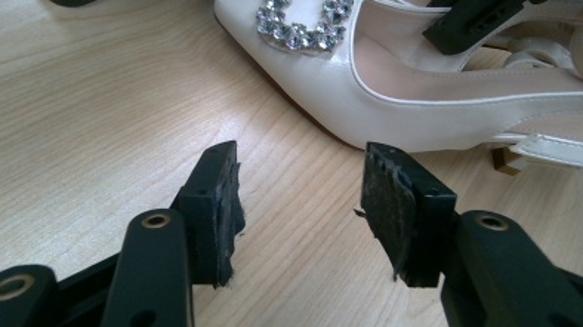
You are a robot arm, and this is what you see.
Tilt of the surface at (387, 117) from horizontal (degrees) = 71
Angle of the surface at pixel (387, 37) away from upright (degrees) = 4
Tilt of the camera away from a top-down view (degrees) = 30
